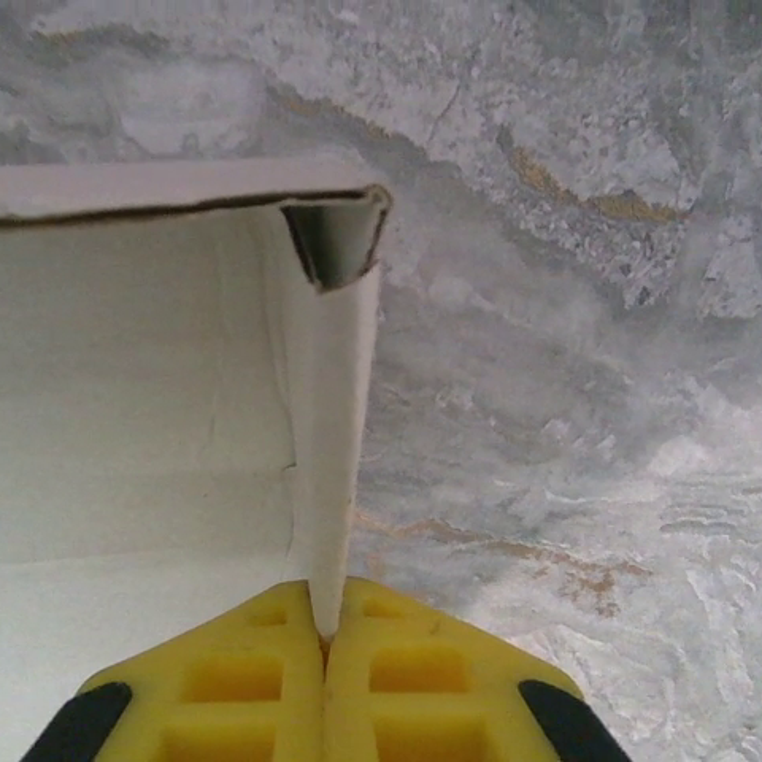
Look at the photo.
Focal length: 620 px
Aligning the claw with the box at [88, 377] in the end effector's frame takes 4.2 centimeters to the left and 2.6 centimeters up.
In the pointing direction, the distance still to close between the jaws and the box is 3.0 centimeters.
